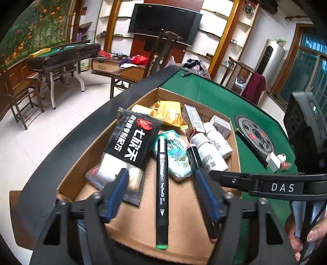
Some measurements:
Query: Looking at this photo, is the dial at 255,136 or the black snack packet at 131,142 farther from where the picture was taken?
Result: The dial
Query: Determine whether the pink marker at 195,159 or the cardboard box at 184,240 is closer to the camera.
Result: The cardboard box
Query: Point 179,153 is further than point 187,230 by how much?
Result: 2.3 inches
